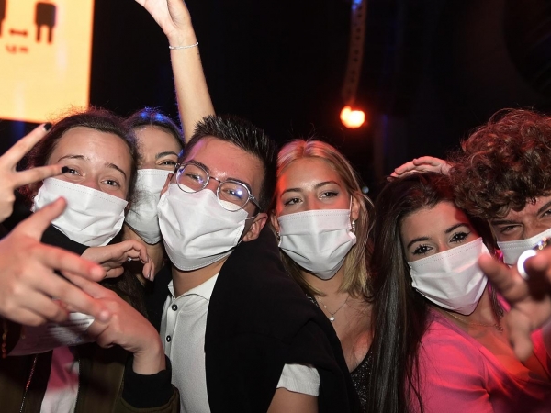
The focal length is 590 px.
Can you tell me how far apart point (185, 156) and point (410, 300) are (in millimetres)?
1204

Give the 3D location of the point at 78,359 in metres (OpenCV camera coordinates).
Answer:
(-0.71, 0.55, 2.11)

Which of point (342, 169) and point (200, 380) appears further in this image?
point (342, 169)

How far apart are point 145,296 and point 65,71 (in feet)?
8.15

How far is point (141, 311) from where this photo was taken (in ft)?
7.76

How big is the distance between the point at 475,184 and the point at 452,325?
71 centimetres

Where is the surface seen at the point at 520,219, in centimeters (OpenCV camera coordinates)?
(91, 5, 222)

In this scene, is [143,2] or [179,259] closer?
[179,259]

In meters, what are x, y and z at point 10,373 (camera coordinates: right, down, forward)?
(-0.84, 0.53, 1.85)

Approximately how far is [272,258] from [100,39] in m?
3.07

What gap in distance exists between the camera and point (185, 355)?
227 centimetres

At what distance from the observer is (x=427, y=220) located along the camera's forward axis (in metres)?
2.65

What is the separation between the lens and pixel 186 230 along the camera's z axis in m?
2.30

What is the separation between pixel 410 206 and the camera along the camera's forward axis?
272 cm

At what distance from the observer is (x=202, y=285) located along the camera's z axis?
237 cm

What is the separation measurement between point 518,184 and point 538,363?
0.92 m

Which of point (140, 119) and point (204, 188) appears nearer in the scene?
point (204, 188)

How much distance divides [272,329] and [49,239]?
2.84 ft

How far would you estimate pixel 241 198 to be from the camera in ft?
7.97

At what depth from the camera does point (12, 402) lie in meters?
1.83

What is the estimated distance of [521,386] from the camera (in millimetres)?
2584
